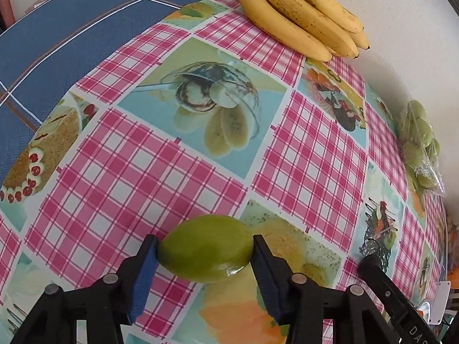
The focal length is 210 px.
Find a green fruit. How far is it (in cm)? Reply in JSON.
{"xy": [206, 249], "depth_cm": 9.8}
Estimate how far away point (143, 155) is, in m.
0.139
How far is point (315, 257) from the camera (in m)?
0.147
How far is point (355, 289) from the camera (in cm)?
6.0
